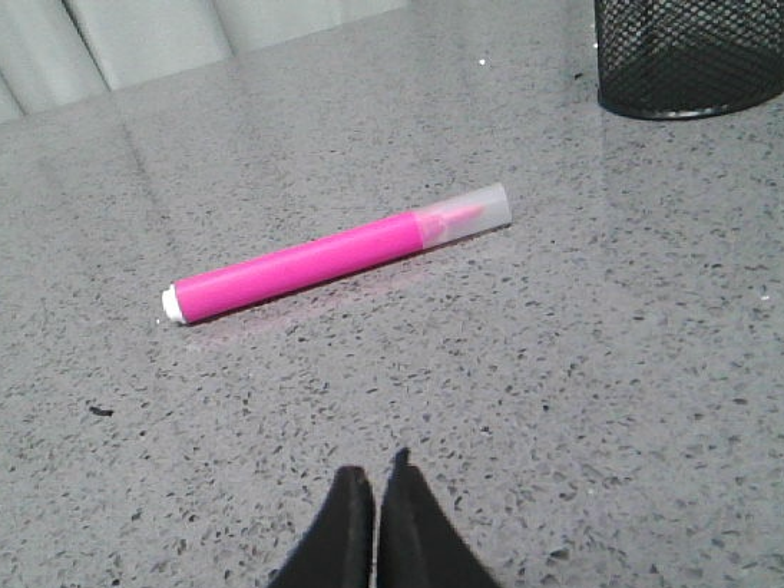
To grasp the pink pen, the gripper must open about 1.5 cm.
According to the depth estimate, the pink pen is 25.5 cm from the camera.
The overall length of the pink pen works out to 13.3 cm.
